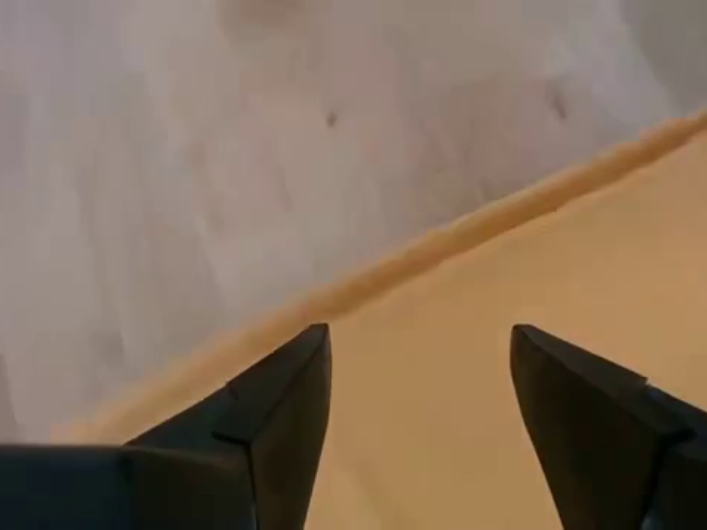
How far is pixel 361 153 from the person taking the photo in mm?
245

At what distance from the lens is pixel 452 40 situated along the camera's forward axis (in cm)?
26.9

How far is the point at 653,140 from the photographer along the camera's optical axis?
0.861 ft

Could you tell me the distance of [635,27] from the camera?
0.929ft

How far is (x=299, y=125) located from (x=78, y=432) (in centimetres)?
17.1

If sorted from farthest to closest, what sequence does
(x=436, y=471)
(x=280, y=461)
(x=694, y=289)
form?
1. (x=694, y=289)
2. (x=436, y=471)
3. (x=280, y=461)

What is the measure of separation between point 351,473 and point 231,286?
0.10 m

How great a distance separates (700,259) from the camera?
0.24m

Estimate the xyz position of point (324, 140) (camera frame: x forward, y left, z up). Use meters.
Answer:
(0.246, 0.014, 0.064)

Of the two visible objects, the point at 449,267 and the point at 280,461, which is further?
the point at 449,267

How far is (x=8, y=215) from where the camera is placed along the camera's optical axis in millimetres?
224

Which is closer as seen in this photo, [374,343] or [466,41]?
[374,343]

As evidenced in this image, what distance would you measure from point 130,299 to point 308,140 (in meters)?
0.11

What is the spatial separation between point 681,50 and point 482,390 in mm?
248

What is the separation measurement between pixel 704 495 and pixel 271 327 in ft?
0.61

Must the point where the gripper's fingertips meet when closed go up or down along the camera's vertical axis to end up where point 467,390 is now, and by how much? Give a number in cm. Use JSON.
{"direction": "down", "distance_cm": 3.8}

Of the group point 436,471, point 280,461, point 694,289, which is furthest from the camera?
point 694,289

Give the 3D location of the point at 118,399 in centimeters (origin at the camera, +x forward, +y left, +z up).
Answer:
(20.7, 9.9, -5.7)

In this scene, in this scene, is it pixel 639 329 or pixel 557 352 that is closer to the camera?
pixel 557 352

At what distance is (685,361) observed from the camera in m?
0.23

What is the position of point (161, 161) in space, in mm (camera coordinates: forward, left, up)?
(236, 92, 50)

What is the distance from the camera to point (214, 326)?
0.714ft

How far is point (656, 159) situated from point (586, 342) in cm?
11.8

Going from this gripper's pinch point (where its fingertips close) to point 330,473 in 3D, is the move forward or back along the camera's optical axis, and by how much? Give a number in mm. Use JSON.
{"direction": "forward", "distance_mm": 96}

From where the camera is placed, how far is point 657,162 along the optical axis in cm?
25.9

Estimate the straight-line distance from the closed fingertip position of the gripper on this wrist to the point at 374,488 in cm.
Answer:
12.3

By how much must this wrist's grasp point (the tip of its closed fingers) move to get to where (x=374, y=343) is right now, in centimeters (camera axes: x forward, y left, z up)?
(11.2, 0.7, -1.6)
